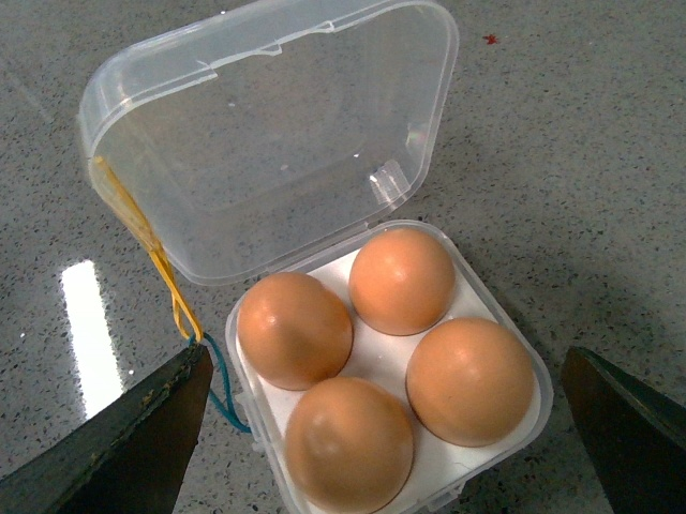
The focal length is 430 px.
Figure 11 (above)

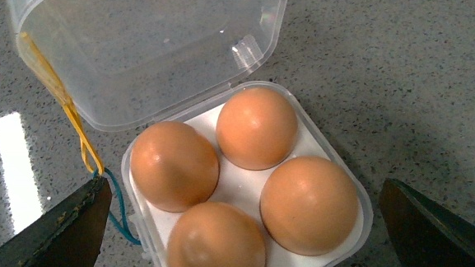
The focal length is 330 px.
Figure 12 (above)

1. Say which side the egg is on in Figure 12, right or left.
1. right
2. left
1
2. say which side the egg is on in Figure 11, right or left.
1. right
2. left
1
